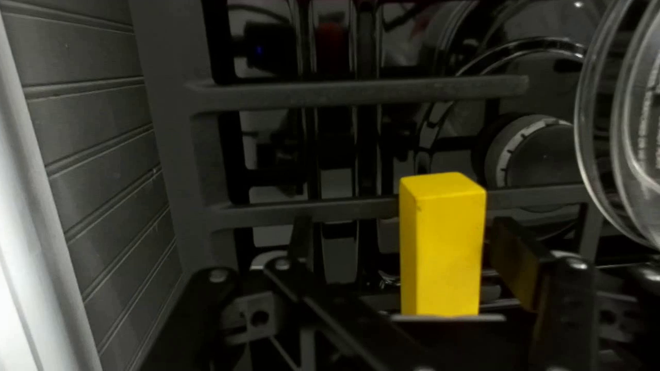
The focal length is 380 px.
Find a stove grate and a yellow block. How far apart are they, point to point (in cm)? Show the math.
Stove grate: at (278, 212), depth ~ 16.4 cm
Yellow block: at (447, 252), depth ~ 14.4 cm
Difference in the image plane ~ 6.9 cm
Depth difference = 16.4 - 14.4 = 2.0 cm
Straight-line distance = sqrt(difference in the image plane**2 + depth difference**2) = sqrt(6.9**2 + 2.0**2) = 7.2 cm
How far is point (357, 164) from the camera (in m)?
0.202
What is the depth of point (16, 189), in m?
0.190
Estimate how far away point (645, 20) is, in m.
0.118
